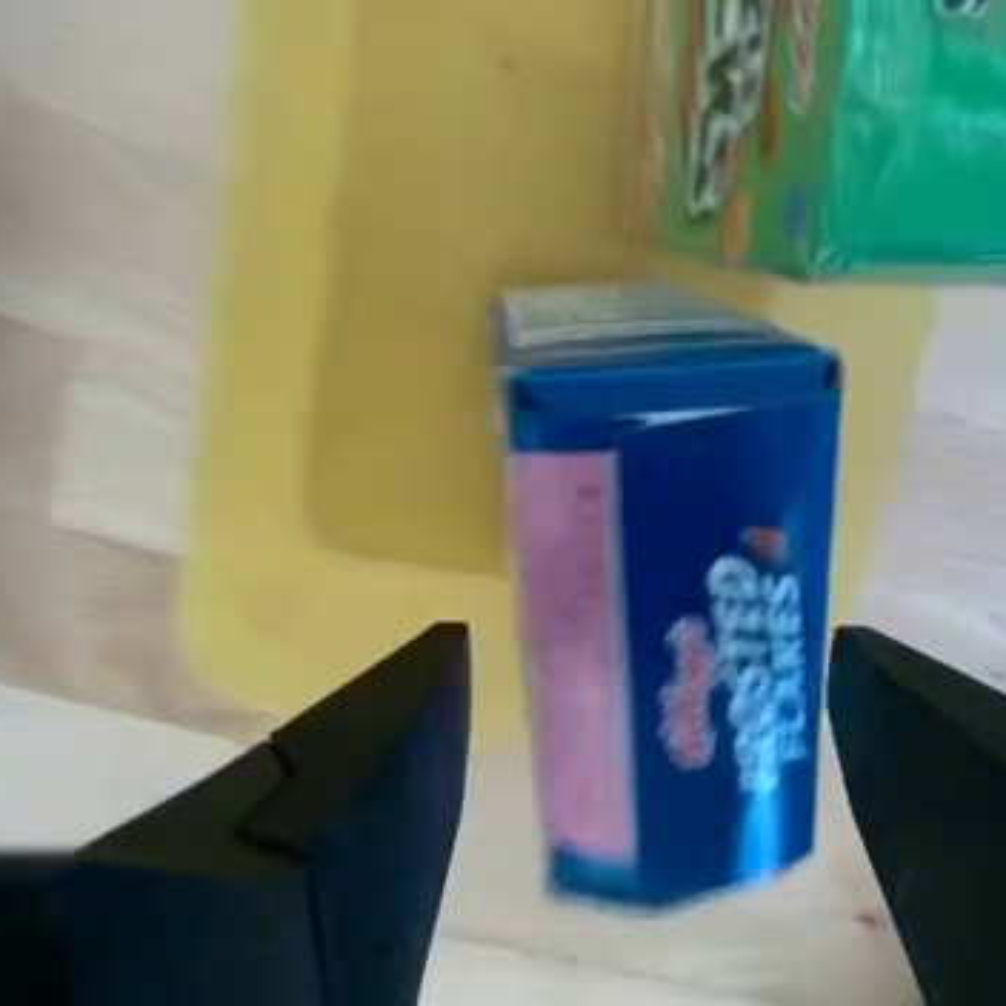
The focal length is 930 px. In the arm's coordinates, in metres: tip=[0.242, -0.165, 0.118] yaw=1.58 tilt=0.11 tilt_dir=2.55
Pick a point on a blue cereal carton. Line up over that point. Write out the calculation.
Blue cereal carton: at (681, 598)
Spot straight below the gripper: (664, 667)
Offset right in the picture ~ 0.001 m
Offset up in the picture ~ 0.009 m
Picture right, in the arm's axes = (cos(yaw), sin(yaw)) = (cos(1.58), sin(1.58)) = (-0.009, 1.000)
Picture up, in the arm's axes = (-sin(yaw), cos(yaw)) = (-1.000, -0.009)
Move = offset right * picture right + offset up * picture up = 0.001 * (-0.009, 1.000) + 0.009 * (-1.000, -0.009) = (-0.009, 0.001) m
Target = tip + move = (0.242, -0.165) + (-0.009, 0.001) = (0.233, -0.164) m
Length of the move = sqrt((-0.009)**2 + 0.001**2) = 0.009 m
Lined up already (within 0.02 m)? 0.009 < 0.02, so yes
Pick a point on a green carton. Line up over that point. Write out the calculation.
Green carton: at (893, 130)
Spot straight below the gripper: (664, 667)
Offset right in the picture ~ 0.024 m
Offset up in the picture ~ 0.061 m
Picture right, in the arm's axes = (cos(yaw), sin(yaw)) = (cos(1.58), sin(1.58)) = (-0.009, 1.000)
Picture up, in the arm's axes = (-sin(yaw), cos(yaw)) = (-1.000, -0.009)
Move = offset right * picture right + offset up * picture up = 0.024 * (-0.009, 1.000) + 0.061 * (-1.000, -0.009) = (-0.061, 0.023) m
Target = tip + move = (0.242, -0.165) + (-0.061, 0.023) = (0.181, -0.142) m
Length of the move = sqrt((-0.061)**2 + 0.023**2) = 0.065 m
Lined up already (within 0.02 m)? 0.065 >= 0.02, so no
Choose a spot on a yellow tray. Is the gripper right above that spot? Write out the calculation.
Yellow tray: at (281, 341)
Spot straight below the gripper: (664, 667)
Offset right in the picture ~ -0.074 m
Offset up in the picture ~ 0.027 m
Picture right, in the arm's axes = (cos(yaw), sin(yaw)) = (cos(1.58), sin(1.58)) = (-0.009, 1.000)
Picture up, in the arm's axes = (-sin(yaw), cos(yaw)) = (-1.000, -0.009)
Move = offset right * picture right + offset up * picture up = -0.074 * (-0.009, 1.000) + 0.027 * (-1.000, -0.009) = (-0.026, -0.074) m
Target = tip + move = (0.242, -0.165) + (-0.026, -0.074) = (0.216, -0.239) m
Length of the move = sqrt((-0.026)**2 + (-0.074)**2) = 0.078 m
Lined up (within 0.02 m)? 0.078 >= 0.02, so no
